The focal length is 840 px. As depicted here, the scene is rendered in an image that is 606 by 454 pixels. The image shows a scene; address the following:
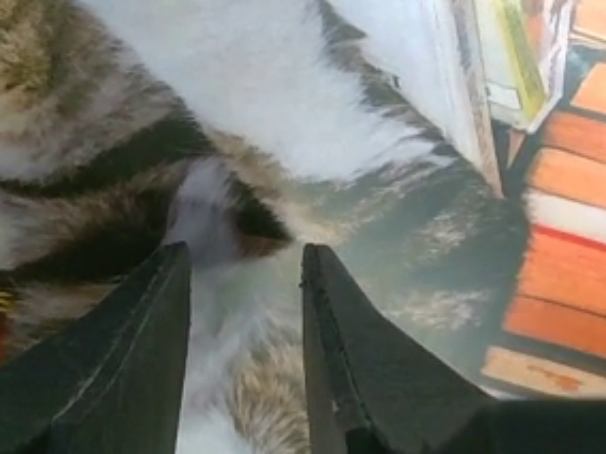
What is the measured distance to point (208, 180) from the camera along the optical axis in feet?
0.473

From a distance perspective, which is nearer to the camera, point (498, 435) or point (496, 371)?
point (498, 435)

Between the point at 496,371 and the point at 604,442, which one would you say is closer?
the point at 604,442

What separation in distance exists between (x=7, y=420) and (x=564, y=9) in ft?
0.410

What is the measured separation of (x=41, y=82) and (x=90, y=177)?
0.058ft

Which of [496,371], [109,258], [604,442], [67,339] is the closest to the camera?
[604,442]

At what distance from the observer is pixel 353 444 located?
6.6 centimetres

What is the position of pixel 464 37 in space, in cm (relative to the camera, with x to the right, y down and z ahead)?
(2.9, -3.4, 14.9)

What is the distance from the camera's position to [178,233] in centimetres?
14.5

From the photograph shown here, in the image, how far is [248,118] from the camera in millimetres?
143

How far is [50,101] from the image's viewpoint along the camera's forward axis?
131 mm

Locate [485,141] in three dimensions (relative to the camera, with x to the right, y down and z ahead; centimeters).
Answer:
(3.5, -1.7, 16.1)

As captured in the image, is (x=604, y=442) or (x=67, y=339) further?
(x=67, y=339)

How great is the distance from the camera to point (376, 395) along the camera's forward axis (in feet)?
0.273

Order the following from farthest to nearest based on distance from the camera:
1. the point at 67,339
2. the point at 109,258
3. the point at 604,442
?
the point at 109,258
the point at 67,339
the point at 604,442

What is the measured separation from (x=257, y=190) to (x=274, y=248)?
11mm

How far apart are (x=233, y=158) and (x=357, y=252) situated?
0.103 ft

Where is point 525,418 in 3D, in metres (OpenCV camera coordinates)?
(0.009, 0.008, 0.035)

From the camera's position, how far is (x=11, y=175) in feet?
0.438

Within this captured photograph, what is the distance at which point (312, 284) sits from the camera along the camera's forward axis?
12.8 centimetres

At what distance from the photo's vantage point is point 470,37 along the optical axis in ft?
0.492
